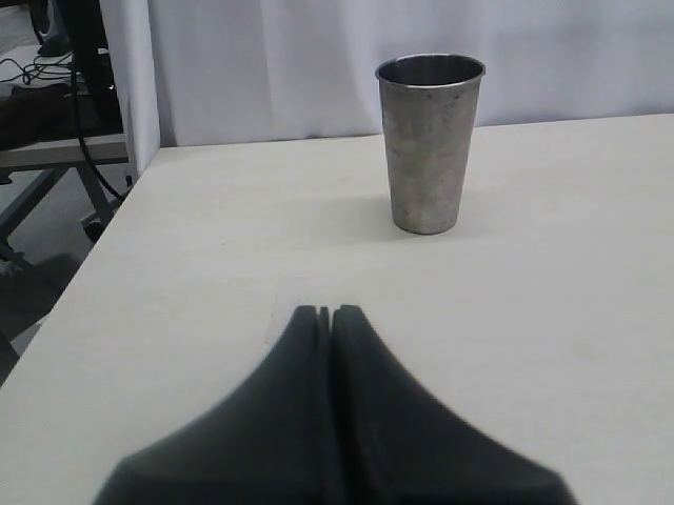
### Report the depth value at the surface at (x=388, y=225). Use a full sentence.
Along the camera's viewing axis, the surface at (x=388, y=225) is 49.6 cm out.

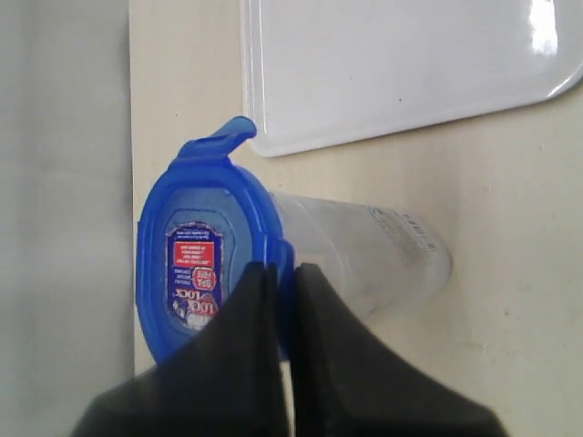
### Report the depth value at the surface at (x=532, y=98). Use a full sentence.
Along the camera's viewing axis, the surface at (x=532, y=98) is 24.8 cm out.

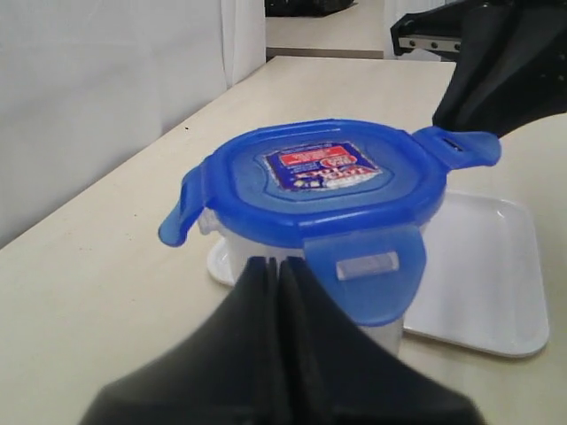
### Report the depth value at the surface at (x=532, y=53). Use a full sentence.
Along the camera's viewing axis, the surface at (x=532, y=53) is 20.0 cm out.

